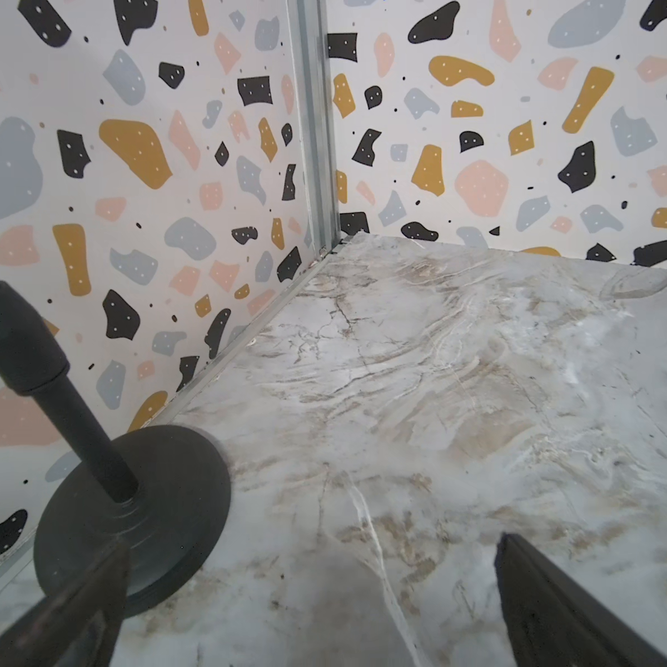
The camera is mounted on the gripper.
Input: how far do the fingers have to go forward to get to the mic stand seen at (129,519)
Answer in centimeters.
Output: 9 centimeters along the approach axis.
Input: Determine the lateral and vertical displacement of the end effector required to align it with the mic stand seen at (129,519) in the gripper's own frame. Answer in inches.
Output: Move the gripper 4 inches left and 4 inches down.
